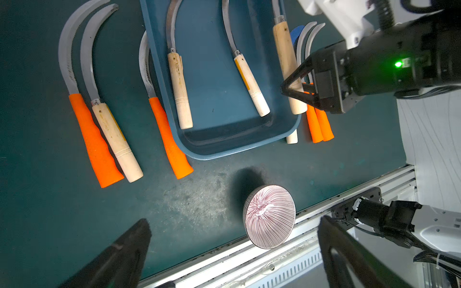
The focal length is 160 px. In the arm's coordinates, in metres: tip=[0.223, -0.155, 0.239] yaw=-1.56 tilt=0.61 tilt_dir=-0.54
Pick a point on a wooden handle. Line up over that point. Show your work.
Wooden handle: pixel (108, 123)
Going straight down, the gripper lands at: (188, 174)
Offset right in the image ~ -0.125 m
Offset up in the image ~ 0.082 m
Image right, in the arm's axes = (cos(yaw), sin(yaw)) = (cos(-1.56), sin(-1.56)) = (0.011, -1.000)
Image up, in the arm's axes = (-sin(yaw), cos(yaw)) = (1.000, 0.011)
Move = offset right * image right + offset up * image up = -0.125 * (0.011, -1.000) + 0.082 * (1.000, 0.011) = (0.081, 0.126) m
New position = tip + move = (0.223, -0.155) + (0.081, 0.126) = (0.304, -0.029) m
Length of the move = sqrt(0.081**2 + 0.126**2) = 0.150 m
Already lined up (within 0.02 m)? 0.150 >= 0.02, so no
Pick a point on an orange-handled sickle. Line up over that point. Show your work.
Orange-handled sickle: pixel (108, 173)
Going straight down, the gripper lands at: (188, 174)
Offset right in the image ~ -0.124 m
Offset up in the image ~ 0.009 m
Image right, in the arm's axes = (cos(yaw), sin(yaw)) = (cos(-1.56), sin(-1.56)) = (0.011, -1.000)
Image up, in the arm's axes = (-sin(yaw), cos(yaw)) = (1.000, 0.011)
Move = offset right * image right + offset up * image up = -0.124 * (0.011, -1.000) + 0.009 * (1.000, 0.011) = (0.008, 0.124) m
New position = tip + move = (0.223, -0.155) + (0.008, 0.124) = (0.231, -0.031) m
Length of the move = sqrt(0.008**2 + 0.124**2) = 0.124 m
Already lined up (within 0.02 m)? 0.124 >= 0.02, so no
